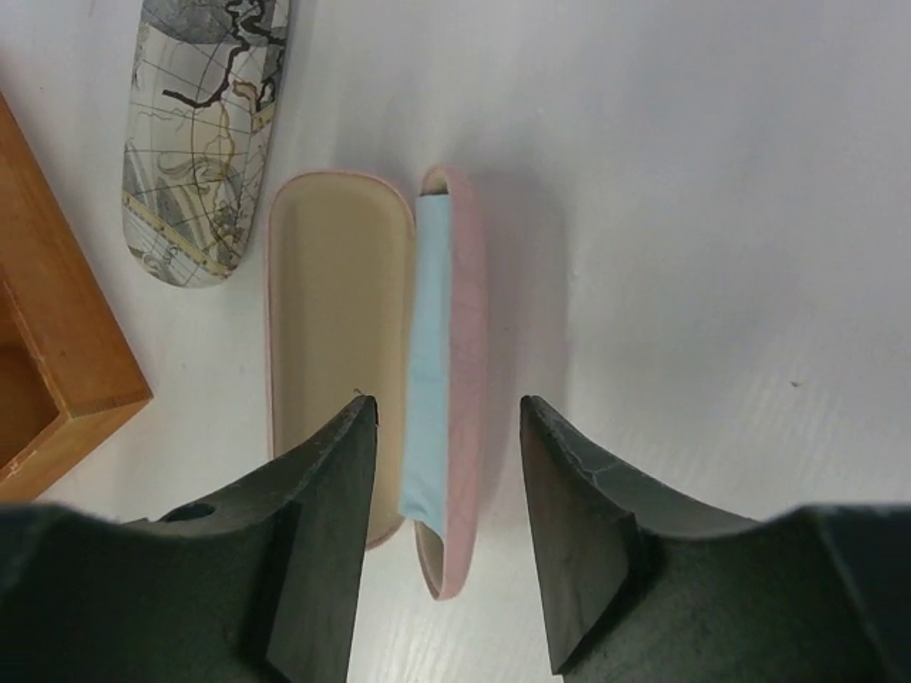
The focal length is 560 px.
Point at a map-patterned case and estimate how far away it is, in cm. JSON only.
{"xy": [209, 56], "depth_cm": 22.7}
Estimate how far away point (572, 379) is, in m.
0.217
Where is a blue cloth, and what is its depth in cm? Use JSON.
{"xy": [422, 504], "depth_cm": 23.0}
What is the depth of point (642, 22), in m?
0.190
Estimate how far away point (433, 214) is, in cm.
19.9
